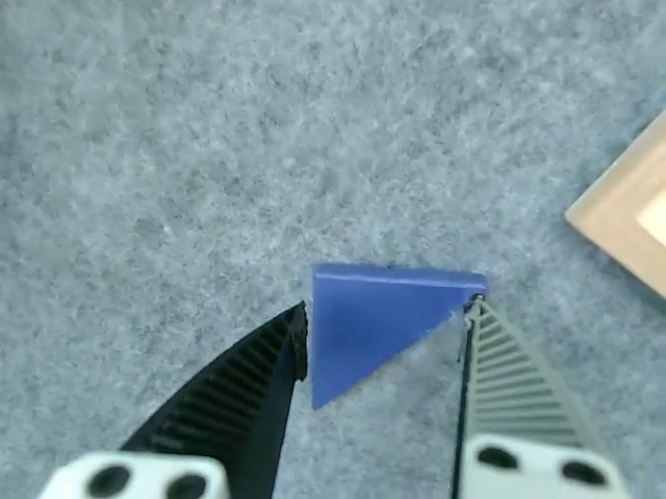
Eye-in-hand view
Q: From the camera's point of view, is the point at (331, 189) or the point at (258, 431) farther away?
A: point at (331, 189)
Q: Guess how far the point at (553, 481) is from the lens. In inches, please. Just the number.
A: 2.7
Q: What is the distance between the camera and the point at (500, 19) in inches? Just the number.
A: 4.3
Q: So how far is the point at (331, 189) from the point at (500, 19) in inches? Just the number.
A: 2.2
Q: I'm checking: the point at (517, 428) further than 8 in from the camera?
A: no
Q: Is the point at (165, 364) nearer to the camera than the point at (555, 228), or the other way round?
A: point at (555, 228)
